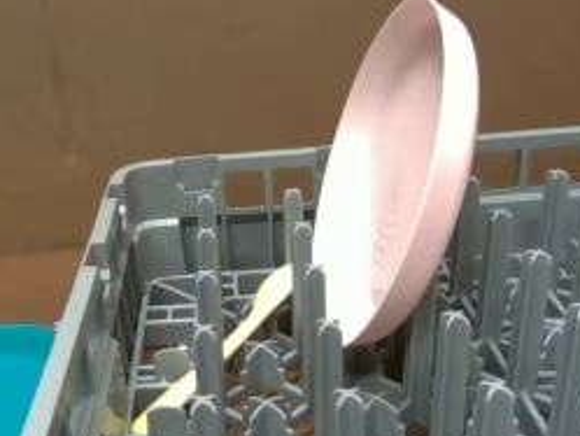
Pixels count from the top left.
Straight-line distance, the spot at <159, 255> to the spot at <231, 131>? Measure in centimeters. Number only.
Answer:
13.2
What's the distance from my viewpoint to the spot at <231, 131>? Measure in centimeters. Number only.
Answer:
60.1
Tell me the distance from the viewpoint to the spot at <257, 103>. Measure in centimeters. Number only.
Answer:
59.4
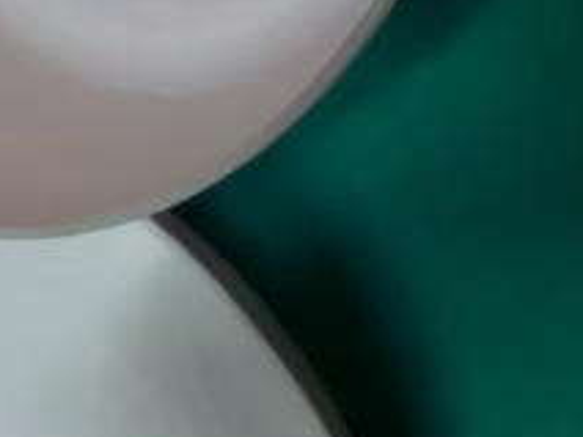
Straight-line distance, the spot at <17, 26> to the spot at <207, 278>? Measure in centimeters. Number only.
Answer:
5.3
What's the distance from my viewpoint to the spot at <17, 26>? Measure in centimeters. Number only.
Answer:
14.6
Tell me the distance from the viewpoint to the spot at <287, 61>. Measure in centimeters. Number only.
Answer:
12.5
